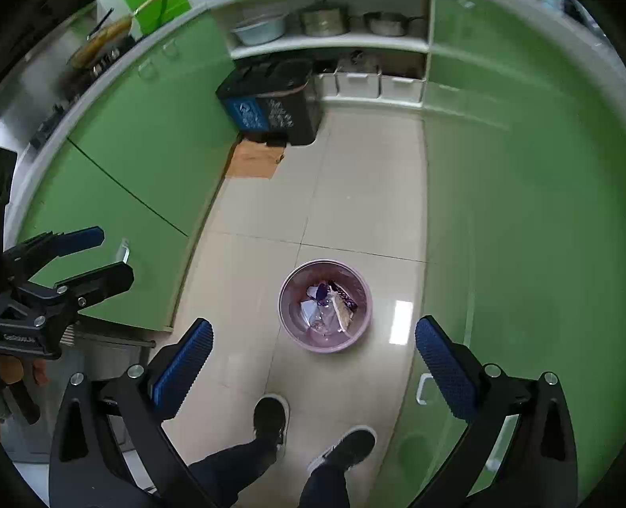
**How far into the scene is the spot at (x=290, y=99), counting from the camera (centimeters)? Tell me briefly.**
In this image, the depth of the spot at (x=290, y=99) is roughly 82.1 cm.

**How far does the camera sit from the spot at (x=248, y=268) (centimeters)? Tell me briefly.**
The distance from the camera to the spot at (x=248, y=268) is 91.8 cm.

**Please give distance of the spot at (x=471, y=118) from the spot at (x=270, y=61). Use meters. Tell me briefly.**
Taking depth into account, the spot at (x=471, y=118) and the spot at (x=270, y=61) are 0.946 m apart.

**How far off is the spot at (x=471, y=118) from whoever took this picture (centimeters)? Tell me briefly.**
Measured from the camera, the spot at (x=471, y=118) is 36.8 cm away.

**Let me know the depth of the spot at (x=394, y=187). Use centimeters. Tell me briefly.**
Looking through the camera, the spot at (x=394, y=187) is about 92.1 cm away.

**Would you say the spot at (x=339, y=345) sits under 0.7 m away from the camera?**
yes

